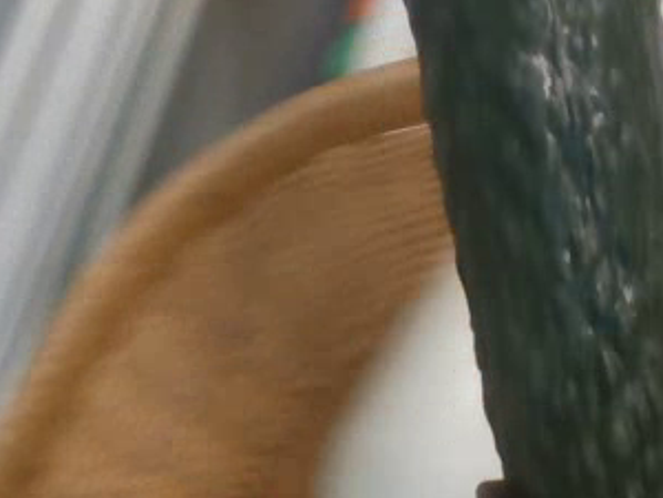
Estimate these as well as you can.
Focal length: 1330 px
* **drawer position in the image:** Can't see any drawer.
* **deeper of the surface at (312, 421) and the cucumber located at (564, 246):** surface at (312, 421)
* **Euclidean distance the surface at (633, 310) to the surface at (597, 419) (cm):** 1.3
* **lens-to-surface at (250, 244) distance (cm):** 43.5
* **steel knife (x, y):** Steel knife not found.
